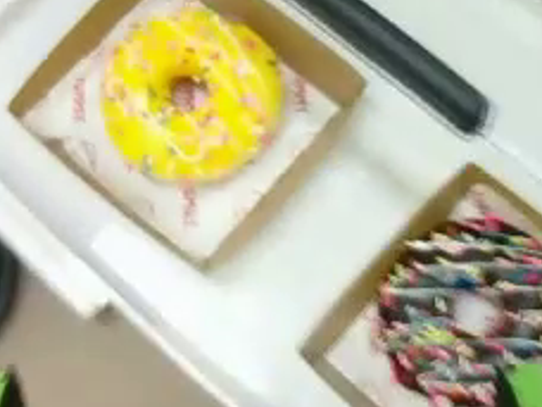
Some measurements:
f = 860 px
Width-wise, the yellow donut comes in at 90 mm.
The camera is separated from the yellow donut by 448 mm.
